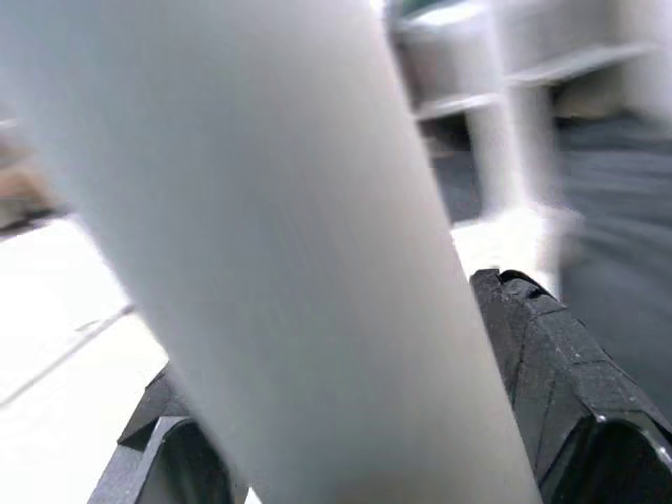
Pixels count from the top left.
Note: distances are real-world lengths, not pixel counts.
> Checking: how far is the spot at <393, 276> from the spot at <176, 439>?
0.039 m
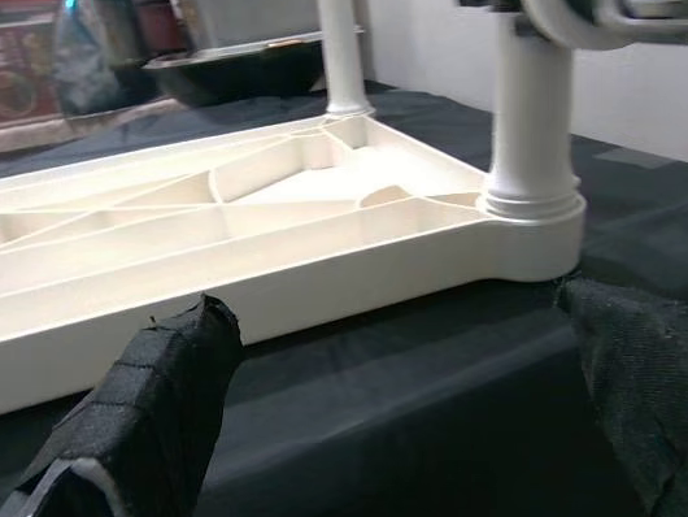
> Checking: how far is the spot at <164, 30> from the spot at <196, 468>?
1.268 m
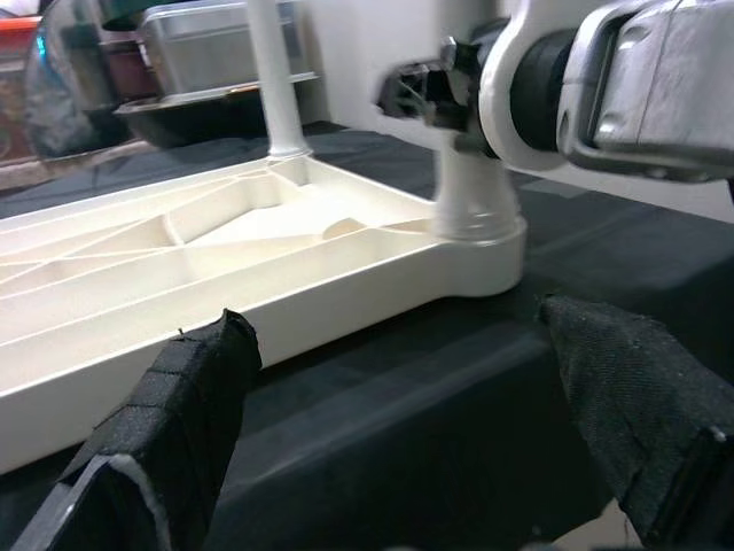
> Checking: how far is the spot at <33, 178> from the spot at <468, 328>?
1.162 m
